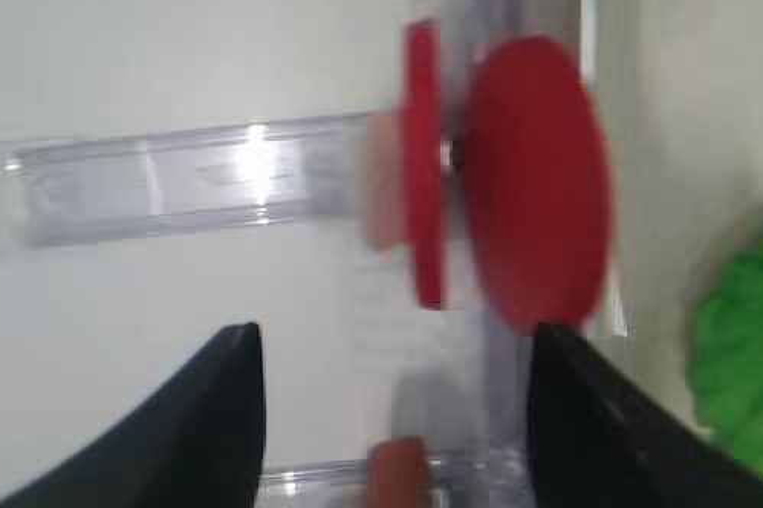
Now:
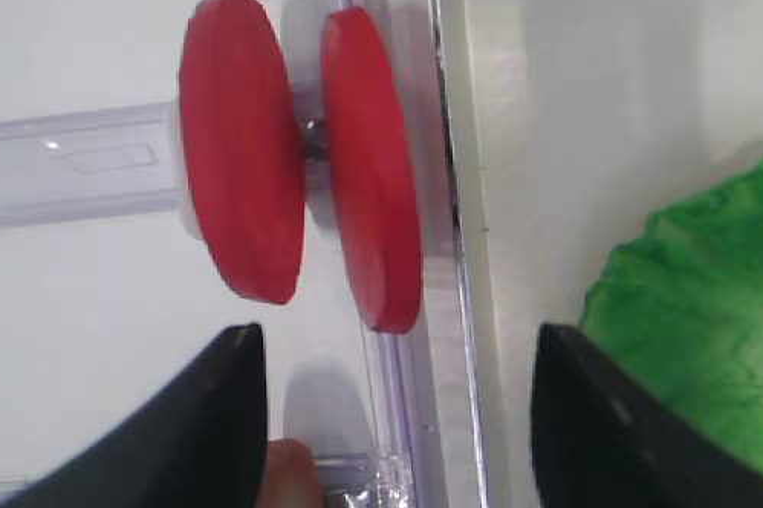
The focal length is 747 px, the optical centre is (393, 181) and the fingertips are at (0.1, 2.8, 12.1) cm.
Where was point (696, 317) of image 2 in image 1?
out of view
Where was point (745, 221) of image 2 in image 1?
out of view
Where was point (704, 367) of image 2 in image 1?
out of view
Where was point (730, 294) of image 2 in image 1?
out of view
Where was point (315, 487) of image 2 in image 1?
[422, 480]
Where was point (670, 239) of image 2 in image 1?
out of view
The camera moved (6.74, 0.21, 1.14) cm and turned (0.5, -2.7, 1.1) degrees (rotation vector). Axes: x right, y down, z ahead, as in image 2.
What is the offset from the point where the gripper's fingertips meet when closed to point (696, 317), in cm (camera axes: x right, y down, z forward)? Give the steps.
Same point in image 1: out of view, so can't triangulate
Depth by eye ≈ 22.2 cm
Right of the camera = (x − centre x) × depth ÷ focal length = (696 − 393) × 22.2 ÷ 747 = 9.0 cm
Down from the camera = (y − centre y) × depth ÷ focal length = (317 − 181) × 22.2 ÷ 747 = 4.0 cm
From the fingertips = (right, down, depth) − fingertips = (9.0, 4.0, 22.2) − (0.1, 2.8, 12.1) = (8.9, 1.2, 10.1) cm
Would closing now pinch that exact spot? no
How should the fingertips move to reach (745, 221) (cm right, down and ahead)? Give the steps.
Same point in image 1: out of view, so can't triangulate
Depth by eye ≈ 21.5 cm
Right of the camera = (x − centre x) × depth ÷ focal length = (745 − 393) × 21.5 ÷ 747 = 10.1 cm
Down from the camera = (y − centre y) × depth ÷ focal length = (221 − 181) × 21.5 ÷ 747 = 1.2 cm
From the fingertips = (right, down, depth) − fingertips = (10.1, 1.2, 21.5) − (0.1, 2.8, 12.1) = (10.0, -1.6, 9.4) cm
Would closing now pinch that exact spot? no
